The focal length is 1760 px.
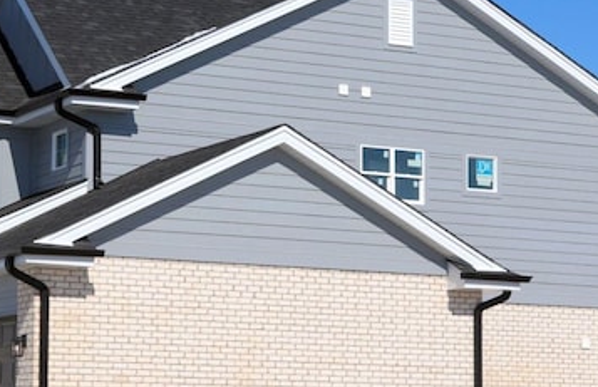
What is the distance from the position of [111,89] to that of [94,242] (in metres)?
4.82

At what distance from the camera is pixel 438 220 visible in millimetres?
31541

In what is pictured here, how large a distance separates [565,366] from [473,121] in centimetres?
474

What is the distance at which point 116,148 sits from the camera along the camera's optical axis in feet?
95.3

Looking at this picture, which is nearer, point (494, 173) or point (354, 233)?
point (354, 233)

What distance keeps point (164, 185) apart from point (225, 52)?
5770mm

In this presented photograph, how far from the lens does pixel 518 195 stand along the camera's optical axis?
107 ft

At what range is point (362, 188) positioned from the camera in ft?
87.2

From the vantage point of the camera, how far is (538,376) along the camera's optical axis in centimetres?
3174

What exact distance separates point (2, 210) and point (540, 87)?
10.2m

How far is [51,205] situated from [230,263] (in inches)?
153

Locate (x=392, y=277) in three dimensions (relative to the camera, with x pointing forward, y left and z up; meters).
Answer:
(27.09, -1.44, -1.29)

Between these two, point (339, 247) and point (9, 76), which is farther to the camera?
point (9, 76)

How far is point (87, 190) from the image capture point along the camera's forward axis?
93.8 feet

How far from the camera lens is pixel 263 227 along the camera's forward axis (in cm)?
2608

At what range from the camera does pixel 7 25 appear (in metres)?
33.7

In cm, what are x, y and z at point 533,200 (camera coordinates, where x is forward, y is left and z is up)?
(3265, -432, -12)

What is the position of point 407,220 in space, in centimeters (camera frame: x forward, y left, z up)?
(2692, -166, -41)

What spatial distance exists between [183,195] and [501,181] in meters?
8.76

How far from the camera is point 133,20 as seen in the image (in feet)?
108
